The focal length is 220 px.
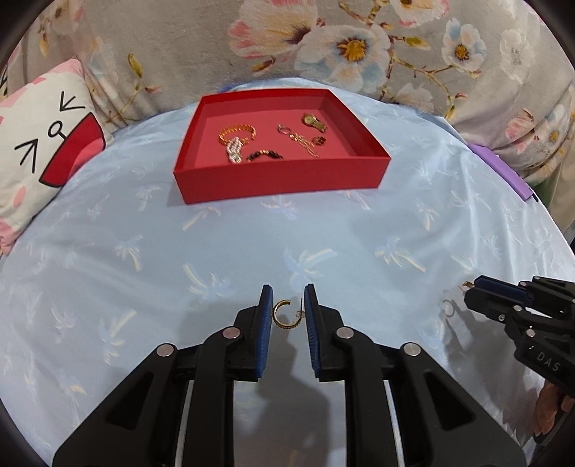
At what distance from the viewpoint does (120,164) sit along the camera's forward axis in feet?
0.96

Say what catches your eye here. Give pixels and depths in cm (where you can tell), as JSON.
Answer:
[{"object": "cat-face pillow", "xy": [43, 143]}, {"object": "grey floral blanket", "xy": [359, 46]}, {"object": "gold watch", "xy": [313, 121], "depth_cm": 34.4}, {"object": "red tray", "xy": [280, 179], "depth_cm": 22.9}, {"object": "gold chain bracelet", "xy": [237, 132]}, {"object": "light blue palm-print cloth", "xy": [323, 230], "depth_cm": 21.2}]

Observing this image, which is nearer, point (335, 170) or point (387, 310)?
point (387, 310)

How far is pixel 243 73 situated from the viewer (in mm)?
383

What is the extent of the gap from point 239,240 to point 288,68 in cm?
41.3

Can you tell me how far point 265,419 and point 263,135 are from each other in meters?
0.35

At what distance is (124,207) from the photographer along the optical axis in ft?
0.74

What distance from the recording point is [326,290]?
16.7 centimetres

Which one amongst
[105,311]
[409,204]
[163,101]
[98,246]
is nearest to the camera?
[105,311]

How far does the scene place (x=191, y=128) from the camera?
0.857ft

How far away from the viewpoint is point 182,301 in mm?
153

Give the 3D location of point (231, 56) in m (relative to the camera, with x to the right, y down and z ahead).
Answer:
(-0.118, -0.370, 0.343)

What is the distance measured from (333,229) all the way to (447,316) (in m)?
0.14

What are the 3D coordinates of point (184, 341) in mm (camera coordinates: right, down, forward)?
(-74, 77, 131)

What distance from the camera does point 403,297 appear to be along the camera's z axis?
6.34 inches

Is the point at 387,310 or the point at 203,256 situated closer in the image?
the point at 387,310

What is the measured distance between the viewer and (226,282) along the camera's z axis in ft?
0.55

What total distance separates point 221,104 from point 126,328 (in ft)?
1.27
